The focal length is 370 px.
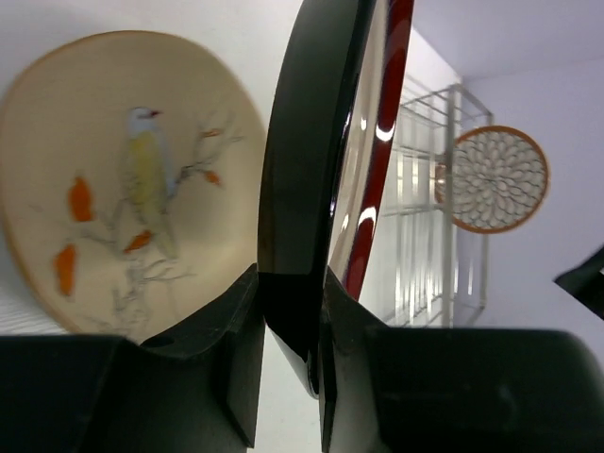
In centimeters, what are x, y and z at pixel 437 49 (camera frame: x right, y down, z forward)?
(26.6, -36.3, 73.0)

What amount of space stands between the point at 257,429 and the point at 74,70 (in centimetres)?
34.1

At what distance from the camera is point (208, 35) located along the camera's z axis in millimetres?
277

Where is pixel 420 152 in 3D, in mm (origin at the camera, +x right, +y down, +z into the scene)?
(211, -144, 669)

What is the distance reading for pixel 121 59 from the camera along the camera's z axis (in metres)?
0.20

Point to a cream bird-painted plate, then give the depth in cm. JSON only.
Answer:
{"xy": [132, 189], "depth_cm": 21.9}

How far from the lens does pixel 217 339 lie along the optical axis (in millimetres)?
73

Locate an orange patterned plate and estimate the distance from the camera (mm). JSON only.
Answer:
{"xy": [494, 179], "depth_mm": 585}

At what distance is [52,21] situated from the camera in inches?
7.70

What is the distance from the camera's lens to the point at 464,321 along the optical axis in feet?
3.39

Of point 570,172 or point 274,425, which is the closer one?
point 274,425

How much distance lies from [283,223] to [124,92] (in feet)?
0.49

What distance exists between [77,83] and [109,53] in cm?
2.4

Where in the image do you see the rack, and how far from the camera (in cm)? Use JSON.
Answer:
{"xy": [420, 198], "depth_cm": 69.0}

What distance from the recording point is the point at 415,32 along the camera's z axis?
615 mm

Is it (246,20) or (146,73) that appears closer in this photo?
(146,73)

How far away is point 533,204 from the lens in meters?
0.57

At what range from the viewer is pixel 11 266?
191 millimetres

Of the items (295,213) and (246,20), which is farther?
(246,20)
